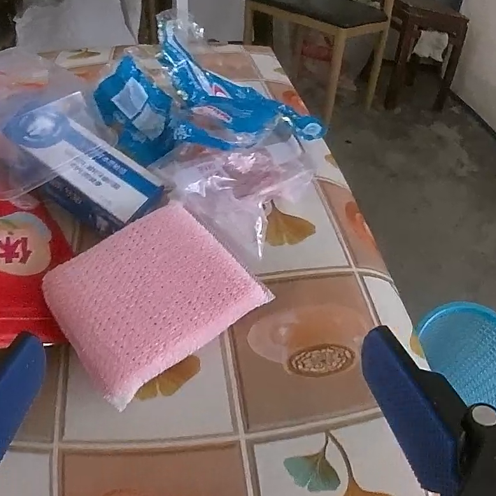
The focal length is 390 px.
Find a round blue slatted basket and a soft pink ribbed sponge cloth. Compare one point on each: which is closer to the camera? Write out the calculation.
Round blue slatted basket: at (468, 341), depth ≈ 55.3 cm
Soft pink ribbed sponge cloth: at (157, 290), depth ≈ 20.4 cm
Depths: 20.4 < 55.3
Closer to the camera: soft pink ribbed sponge cloth
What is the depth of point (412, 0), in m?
1.14
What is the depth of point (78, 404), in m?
0.19
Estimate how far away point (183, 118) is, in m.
0.28
